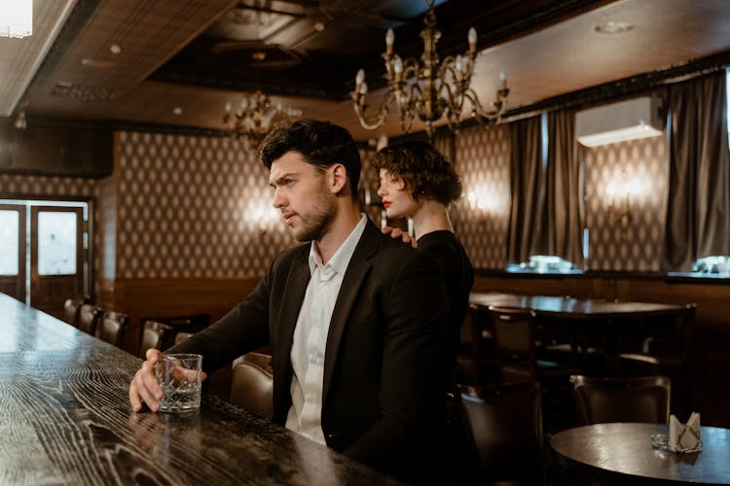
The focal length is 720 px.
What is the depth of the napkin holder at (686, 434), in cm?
236.3
